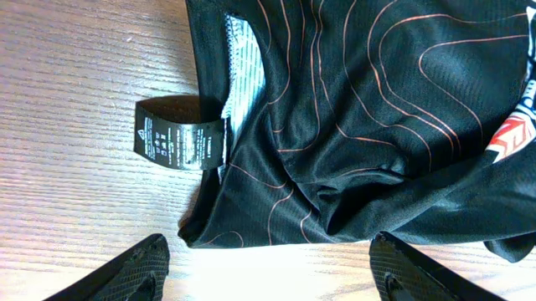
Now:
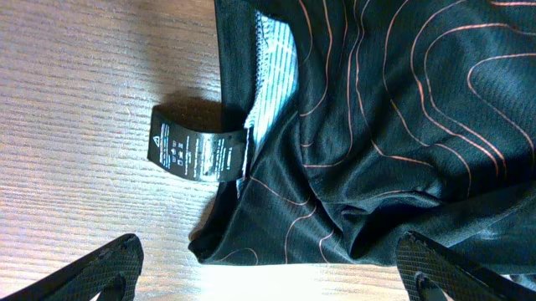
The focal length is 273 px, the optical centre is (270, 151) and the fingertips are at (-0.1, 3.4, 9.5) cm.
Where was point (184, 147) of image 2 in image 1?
[167, 138]
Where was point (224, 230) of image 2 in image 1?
[209, 215]
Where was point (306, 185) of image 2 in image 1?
[282, 168]
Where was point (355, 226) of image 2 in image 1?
[330, 205]
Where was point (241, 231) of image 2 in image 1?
[225, 215]
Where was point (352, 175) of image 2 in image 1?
[320, 156]
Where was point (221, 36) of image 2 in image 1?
[194, 34]
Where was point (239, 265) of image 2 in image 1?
[226, 248]
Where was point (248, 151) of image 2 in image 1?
[227, 140]
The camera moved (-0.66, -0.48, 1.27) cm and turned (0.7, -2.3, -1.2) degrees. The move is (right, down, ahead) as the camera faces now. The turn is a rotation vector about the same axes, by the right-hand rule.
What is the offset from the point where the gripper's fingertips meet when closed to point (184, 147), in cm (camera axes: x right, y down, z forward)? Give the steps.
In image 1: (167, 138)
Lens distortion: small
Corrected for the turn = (167, 138) rotated by (-0.7, 2.3, 1.2) degrees = (180, 139)
Shift in y = 139 - 147 = -8 px, too small to triangulate
Depth ≈ 12.7 cm
Right of the camera = (x - centre x) * depth / focal length = (184 - 270) * 12.7 / 273 = -4.0 cm
Down from the camera = (y - centre y) * depth / focal length = (147 - 151) * 12.7 / 273 = -0.2 cm
From the fingertips = (right, down, depth) - fingertips = (-4.0, -0.2, 12.7) - (-0.1, 3.4, 9.5) = (-3.9, -3.6, 3.2) cm
Between the fingers? no
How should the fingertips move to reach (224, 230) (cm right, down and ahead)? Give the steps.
In image 1: (209, 215)
Lens distortion: small
Corrected for the turn = (209, 215) rotated by (-0.7, 2.3, 1.2) degrees = (219, 217)
Shift in y = 217 - 230 = -13 px
Pixels from centre = 217 - 151 = 66 px
Depth = (focal length * move down - pixels from centre * move ahead) / shift = (273 * (-0.48) - 66 * 1.27) / (-13) = (-131.04 - 83.82) / (-13) = -214.86 / (-13) = 16.5 cm
Right of the camera = (x - centre x) * depth / focal length = (224 - 270) * 16.5 / 273 = -2.8 cm
Down from the camera = (y - centre y) * depth / focal length = (230 - 151) * 16.5 / 273 = 4.8 cm
From the fingertips = (right, down, depth) - fingertips = (-2.8, 4.8, 16.5) - (-0.1, 3.4, 9.5) = (-2.7, 1.4, 7.0) cm
Between the fingers? no
